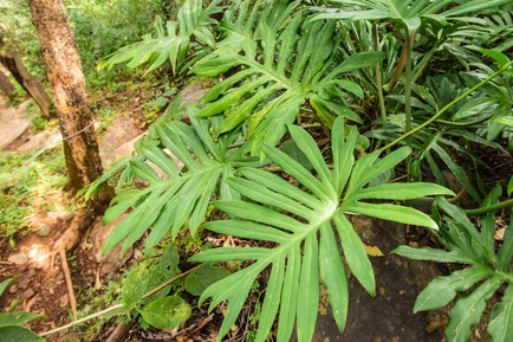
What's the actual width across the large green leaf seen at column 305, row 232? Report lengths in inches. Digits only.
21.9
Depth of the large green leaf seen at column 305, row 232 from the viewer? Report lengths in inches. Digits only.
36.6
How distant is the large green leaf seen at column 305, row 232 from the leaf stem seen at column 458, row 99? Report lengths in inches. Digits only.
20.8
